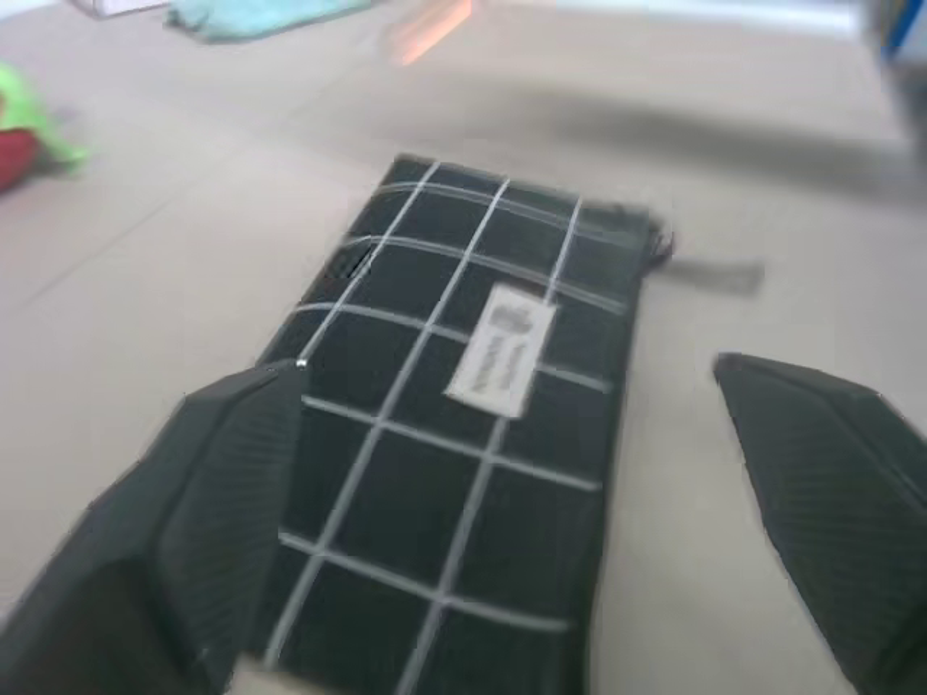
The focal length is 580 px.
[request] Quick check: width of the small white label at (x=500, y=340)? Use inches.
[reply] roughly 1.0in
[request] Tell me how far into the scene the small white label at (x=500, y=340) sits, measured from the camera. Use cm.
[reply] roughly 19.8cm
